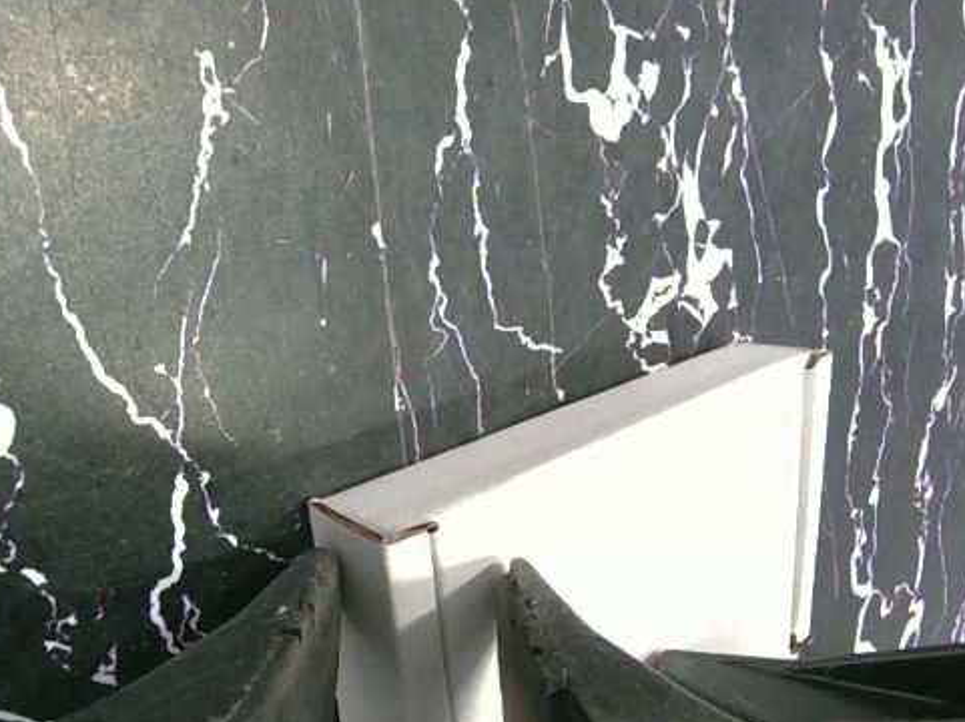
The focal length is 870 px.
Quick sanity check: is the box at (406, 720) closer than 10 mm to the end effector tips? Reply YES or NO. NO
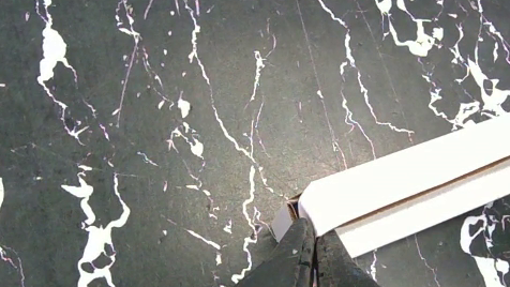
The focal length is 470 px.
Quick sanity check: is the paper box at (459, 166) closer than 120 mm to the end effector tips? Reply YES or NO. YES
